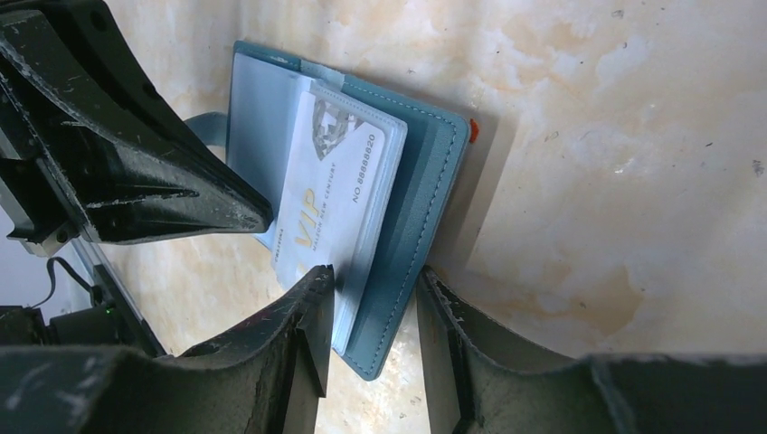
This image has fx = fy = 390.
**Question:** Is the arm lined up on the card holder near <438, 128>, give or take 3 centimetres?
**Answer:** no

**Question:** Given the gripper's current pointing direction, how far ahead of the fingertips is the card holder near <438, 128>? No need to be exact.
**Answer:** 0.02 metres

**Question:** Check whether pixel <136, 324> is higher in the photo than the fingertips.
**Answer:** no

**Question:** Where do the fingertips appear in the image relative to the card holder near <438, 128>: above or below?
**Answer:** below

